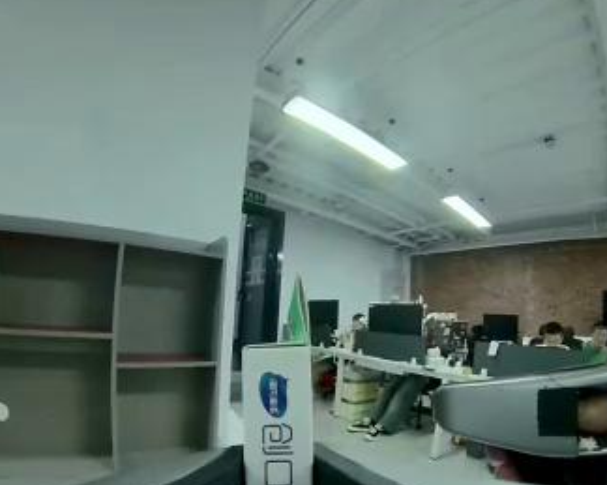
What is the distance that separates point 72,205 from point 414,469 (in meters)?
2.606

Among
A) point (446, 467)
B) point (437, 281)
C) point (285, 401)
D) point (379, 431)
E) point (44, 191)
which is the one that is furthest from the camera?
point (437, 281)

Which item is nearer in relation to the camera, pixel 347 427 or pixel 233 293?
pixel 233 293

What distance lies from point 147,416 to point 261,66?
227.1 centimetres

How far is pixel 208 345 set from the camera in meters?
0.703

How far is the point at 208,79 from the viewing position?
36.21 inches

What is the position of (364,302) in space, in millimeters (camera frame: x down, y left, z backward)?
(1040, -1101, -4968)

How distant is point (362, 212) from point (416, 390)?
290.8cm

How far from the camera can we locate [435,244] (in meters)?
5.386

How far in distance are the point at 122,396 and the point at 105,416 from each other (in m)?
0.073

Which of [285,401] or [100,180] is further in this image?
[100,180]

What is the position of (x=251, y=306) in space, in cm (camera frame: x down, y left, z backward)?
(97.5, 79.4, -425.4)

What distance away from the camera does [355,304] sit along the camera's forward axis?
4834 millimetres

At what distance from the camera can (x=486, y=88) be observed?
1990 millimetres

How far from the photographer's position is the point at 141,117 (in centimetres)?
75.2

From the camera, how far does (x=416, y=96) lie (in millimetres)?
2218

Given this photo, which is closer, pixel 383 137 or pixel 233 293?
pixel 233 293

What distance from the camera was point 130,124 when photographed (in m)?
0.728

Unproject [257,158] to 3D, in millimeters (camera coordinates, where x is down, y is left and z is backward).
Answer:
(-844, 438, -2817)

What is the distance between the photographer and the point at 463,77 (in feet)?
6.352

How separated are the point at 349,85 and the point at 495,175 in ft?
7.079

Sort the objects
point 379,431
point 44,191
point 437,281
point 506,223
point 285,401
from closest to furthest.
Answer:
point 285,401
point 44,191
point 379,431
point 506,223
point 437,281

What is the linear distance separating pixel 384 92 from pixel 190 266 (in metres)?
2.173
